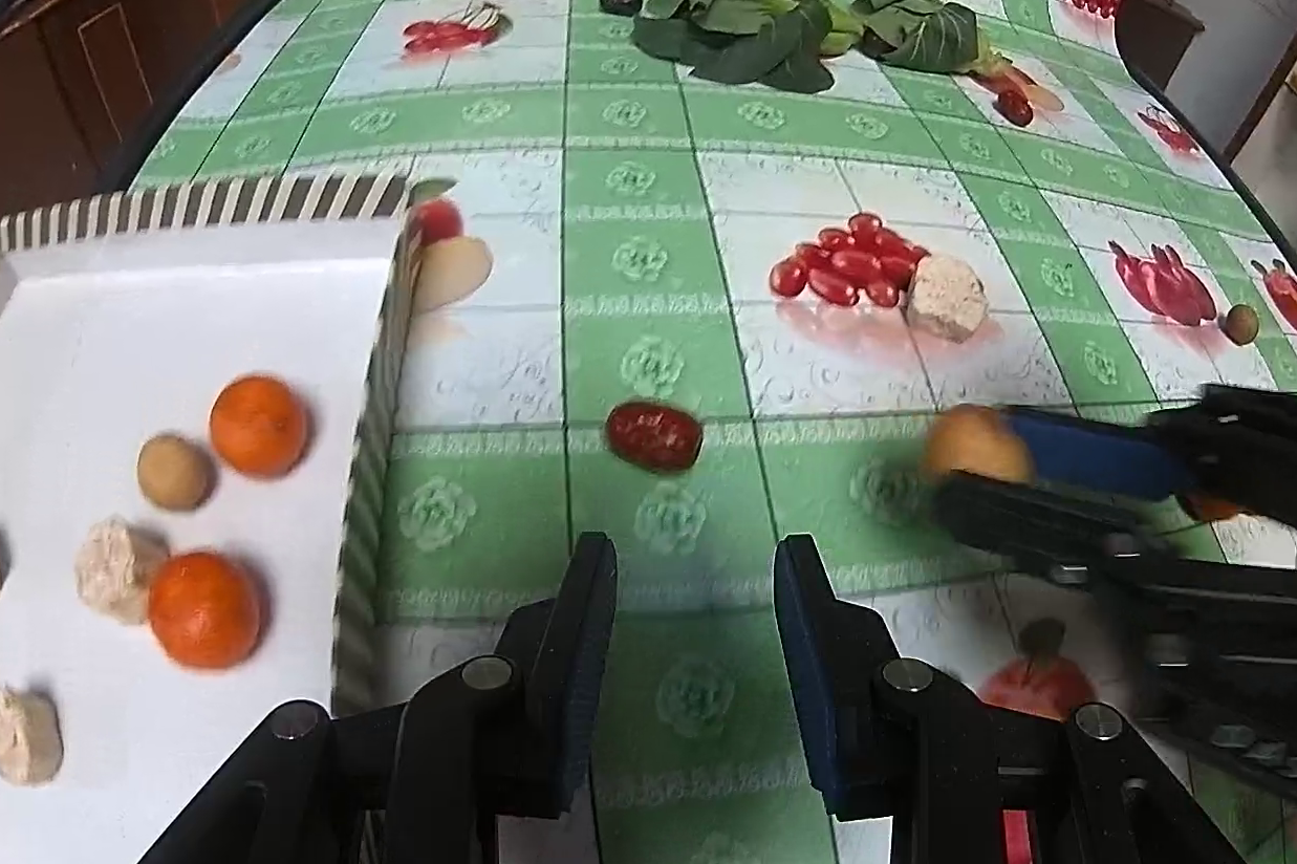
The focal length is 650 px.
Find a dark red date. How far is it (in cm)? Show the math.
Position in the image: (655, 436)
Edge pixels: (604, 423), (700, 449)
Size in the image = √((700 − 604)² + (449 − 423)²) = 99 px
Real size ≈ 2.9 cm
Depth = focal length × real size / size in the image = 650 × 2.9 / 99 = 19.0 cm
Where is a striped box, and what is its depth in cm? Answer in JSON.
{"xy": [365, 473], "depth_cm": 15.0}
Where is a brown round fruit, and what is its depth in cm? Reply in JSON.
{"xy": [173, 470], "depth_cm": 14.2}
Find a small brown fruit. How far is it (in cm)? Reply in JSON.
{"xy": [1237, 323], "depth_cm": 27.1}
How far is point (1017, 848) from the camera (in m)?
0.135
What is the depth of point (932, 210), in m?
0.282
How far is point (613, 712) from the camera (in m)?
0.151
